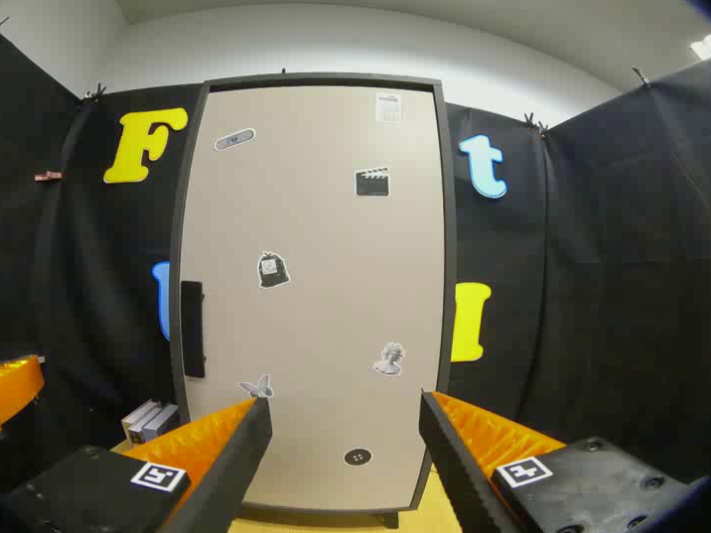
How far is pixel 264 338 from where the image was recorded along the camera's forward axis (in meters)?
0.377

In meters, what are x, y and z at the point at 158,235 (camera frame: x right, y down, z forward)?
(-0.575, -0.098, 0.797)

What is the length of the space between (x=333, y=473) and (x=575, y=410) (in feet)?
2.480

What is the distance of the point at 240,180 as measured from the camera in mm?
388

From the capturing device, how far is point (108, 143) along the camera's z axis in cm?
75.5

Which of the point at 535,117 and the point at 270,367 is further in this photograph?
the point at 535,117

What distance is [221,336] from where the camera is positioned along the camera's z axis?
376 mm

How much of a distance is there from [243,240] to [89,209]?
2.585 feet

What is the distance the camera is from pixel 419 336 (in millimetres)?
377

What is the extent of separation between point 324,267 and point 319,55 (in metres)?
1.321

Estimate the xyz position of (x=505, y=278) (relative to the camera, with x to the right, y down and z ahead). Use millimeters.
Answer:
(479, 46, 932)

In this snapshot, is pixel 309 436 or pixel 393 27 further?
pixel 393 27

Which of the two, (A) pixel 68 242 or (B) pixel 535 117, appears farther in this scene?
(B) pixel 535 117

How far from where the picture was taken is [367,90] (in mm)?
395

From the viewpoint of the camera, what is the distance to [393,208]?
385 millimetres

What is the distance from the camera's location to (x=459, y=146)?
3.082 feet

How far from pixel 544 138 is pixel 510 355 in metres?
0.915

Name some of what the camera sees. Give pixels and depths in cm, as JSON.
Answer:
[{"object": "door handle", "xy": [192, 328], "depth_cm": 37.1}, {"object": "cabinet door", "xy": [311, 286], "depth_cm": 38.2}]
